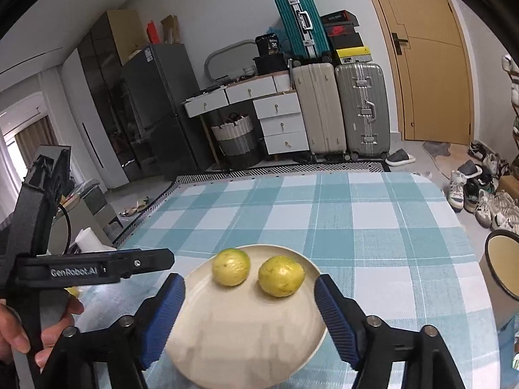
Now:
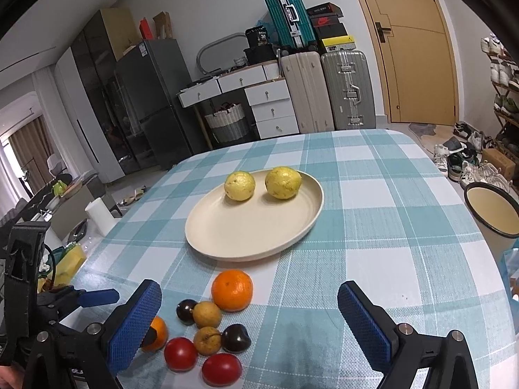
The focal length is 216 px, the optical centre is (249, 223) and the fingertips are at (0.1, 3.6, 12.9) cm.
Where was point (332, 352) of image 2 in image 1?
out of view
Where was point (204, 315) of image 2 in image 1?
out of view
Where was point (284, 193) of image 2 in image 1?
[280, 294]
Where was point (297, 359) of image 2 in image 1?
out of view
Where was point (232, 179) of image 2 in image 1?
[222, 262]
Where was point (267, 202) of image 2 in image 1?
[260, 295]
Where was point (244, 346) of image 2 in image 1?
out of view
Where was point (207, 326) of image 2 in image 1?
out of view
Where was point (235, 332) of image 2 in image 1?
out of view
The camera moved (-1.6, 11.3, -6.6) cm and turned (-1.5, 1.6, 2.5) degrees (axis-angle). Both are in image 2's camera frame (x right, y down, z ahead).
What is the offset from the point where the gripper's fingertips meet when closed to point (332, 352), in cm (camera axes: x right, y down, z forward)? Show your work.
In image 1: out of view, so can't triangulate
Depth by eye ~ 14.1 cm
Right of the camera ~ 6.6 cm
Down from the camera ~ 10.3 cm
From the fingertips = (right, down, depth) - fingertips = (6.6, 10.3, 14.1) - (0.1, 3.6, 12.9) = (6.5, 6.7, 1.2) cm
Between the fingers? no
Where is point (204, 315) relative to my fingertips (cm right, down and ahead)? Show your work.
In image 1: out of view, so can't triangulate
Depth by eye ~ 17.7 cm
Right of the camera ~ -4.0 cm
Down from the camera ~ 8.1 cm
From the fingertips = (right, down, depth) - fingertips = (-4.0, 8.1, 17.7) - (0.1, 3.6, 12.9) = (-4.1, 4.5, 4.8) cm
Between the fingers? no
